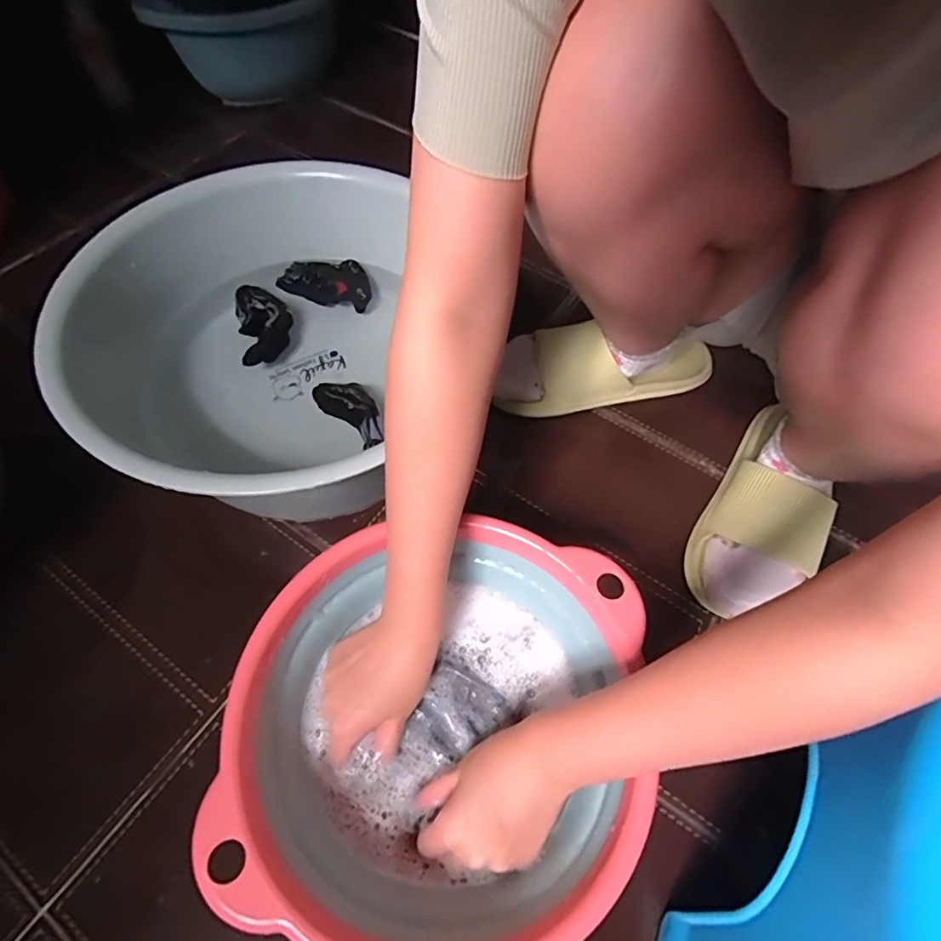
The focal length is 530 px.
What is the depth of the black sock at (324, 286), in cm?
61.2
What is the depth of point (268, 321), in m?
0.566
